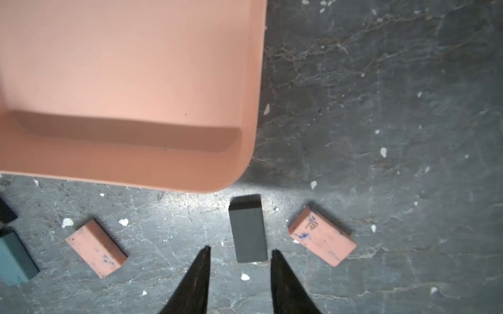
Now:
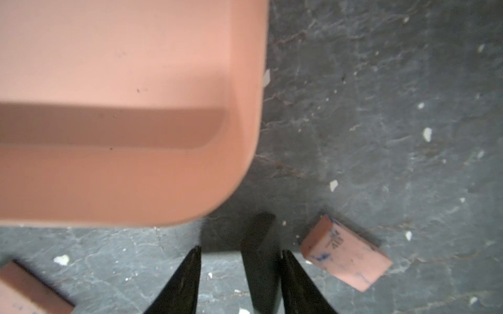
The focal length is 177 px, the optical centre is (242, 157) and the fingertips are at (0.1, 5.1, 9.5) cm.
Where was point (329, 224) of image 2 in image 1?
[308, 211]
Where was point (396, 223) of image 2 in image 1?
[363, 218]
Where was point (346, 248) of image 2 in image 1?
[320, 231]
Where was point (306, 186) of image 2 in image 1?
[294, 184]
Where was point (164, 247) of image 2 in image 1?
[191, 219]
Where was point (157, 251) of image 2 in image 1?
[187, 221]
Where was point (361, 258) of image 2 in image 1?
[332, 240]
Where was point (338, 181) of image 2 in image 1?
[317, 181]
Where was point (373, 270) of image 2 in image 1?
[342, 250]
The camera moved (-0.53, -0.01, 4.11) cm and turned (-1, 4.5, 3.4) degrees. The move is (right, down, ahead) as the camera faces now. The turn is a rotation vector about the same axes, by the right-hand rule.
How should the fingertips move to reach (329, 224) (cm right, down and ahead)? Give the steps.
Same point in image 1: (308, 211)
Lens distortion: small
Corrected for the turn = (308, 211) rotated by (1, -4.5, -3.4) degrees = (295, 203)
Shift in x = 295 − 329 = -34 px
Pixels from centre = 295 − 242 = 53 px
Depth = (focal length × move right − pixels from centre × move ahead) ÷ shift = (177 × (-0.53) − 53 × 4.11) ÷ (-34) = (-93.81 − 217.83) ÷ (-34) = -311.64 ÷ (-34) = 9.2 cm
Right of the camera ≈ 4.5 cm
Down from the camera ≈ 3.3 cm
Offset = (right, down, depth) − fingertips = (4.5, 3.3, 9.2) − (0.1, 5.1, 9.5) = (4.4, -1.8, -0.3) cm
Between the fingers? maybe
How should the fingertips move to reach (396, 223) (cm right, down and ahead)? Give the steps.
Same point in image 1: (363, 218)
Lens distortion: small
Corrected for the turn = (363, 218) rotated by (1, -4.5, -3.4) degrees = (346, 205)
Shift in x = 346 − 396 = -50 px
Pixels from centre = 346 − 242 = 104 px
Depth = (focal length × move right − pixels from centre × move ahead) ÷ shift = (177 × (-0.53) − 104 × 4.11) ÷ (-50) = (-93.81 − 427.44) ÷ (-50) = -521.25 ÷ (-50) = 10.4 cm
Right of the camera ≈ 9.1 cm
Down from the camera ≈ 3.7 cm
Offset = (right, down, depth) − fingertips = (9.1, 3.7, 10.4) − (0.1, 5.1, 9.5) = (9.0, -1.4, 0.9) cm
Between the fingers? no
